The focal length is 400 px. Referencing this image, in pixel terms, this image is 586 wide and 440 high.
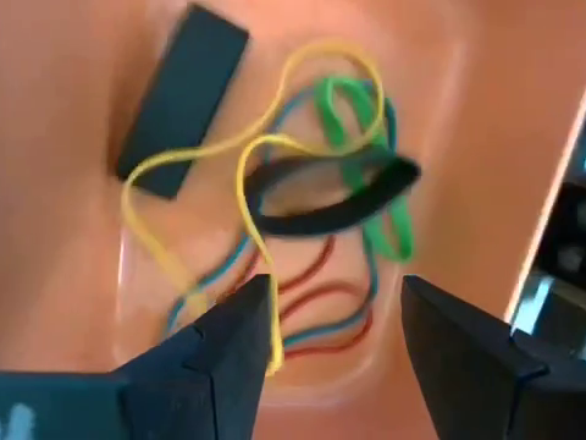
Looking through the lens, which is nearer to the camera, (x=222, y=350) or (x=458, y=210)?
(x=222, y=350)

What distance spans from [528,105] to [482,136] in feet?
0.057

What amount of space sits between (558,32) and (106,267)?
15.9cm

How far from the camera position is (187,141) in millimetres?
121

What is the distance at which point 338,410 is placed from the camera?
0.166 meters

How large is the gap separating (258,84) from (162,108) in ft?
0.111

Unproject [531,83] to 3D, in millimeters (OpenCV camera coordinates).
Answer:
(74, -42, 123)

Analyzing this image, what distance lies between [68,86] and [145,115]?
26mm

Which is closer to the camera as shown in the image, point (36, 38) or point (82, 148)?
point (36, 38)

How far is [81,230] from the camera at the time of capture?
11.0 cm

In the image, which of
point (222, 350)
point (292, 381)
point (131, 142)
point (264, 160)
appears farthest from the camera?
point (292, 381)

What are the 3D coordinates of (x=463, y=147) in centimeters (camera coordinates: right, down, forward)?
(6.2, -2.6, 14.5)

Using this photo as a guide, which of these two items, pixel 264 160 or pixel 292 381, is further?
pixel 292 381

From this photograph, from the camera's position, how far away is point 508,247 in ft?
0.408

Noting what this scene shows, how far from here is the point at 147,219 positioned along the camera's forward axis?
0.137 metres

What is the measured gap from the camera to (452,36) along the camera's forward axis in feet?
0.457

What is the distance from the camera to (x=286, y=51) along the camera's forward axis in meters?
0.132

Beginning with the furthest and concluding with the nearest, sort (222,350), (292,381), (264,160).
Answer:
(292,381) → (264,160) → (222,350)

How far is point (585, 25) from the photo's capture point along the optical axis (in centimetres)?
10.9

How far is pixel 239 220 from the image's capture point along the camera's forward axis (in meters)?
0.144

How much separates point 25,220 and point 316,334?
116 mm

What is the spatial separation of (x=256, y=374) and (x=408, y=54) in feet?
0.384

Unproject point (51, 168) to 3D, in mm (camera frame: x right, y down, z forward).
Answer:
(-54, -12, 87)
